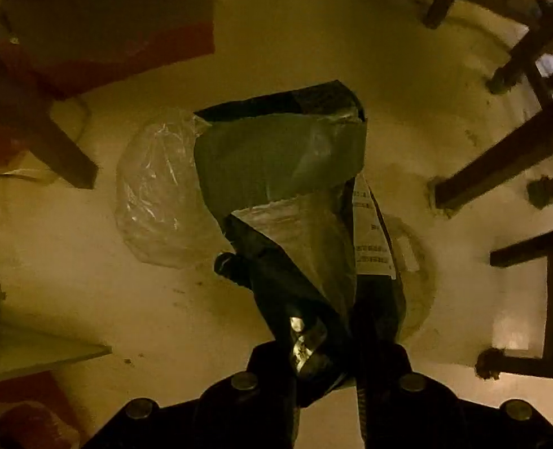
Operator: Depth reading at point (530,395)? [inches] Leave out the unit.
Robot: 19.6
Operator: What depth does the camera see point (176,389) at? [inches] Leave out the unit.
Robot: 18.0
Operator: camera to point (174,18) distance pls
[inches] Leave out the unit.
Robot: 18.5
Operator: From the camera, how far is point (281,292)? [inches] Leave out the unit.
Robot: 3.7
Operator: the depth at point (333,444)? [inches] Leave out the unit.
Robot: 17.8
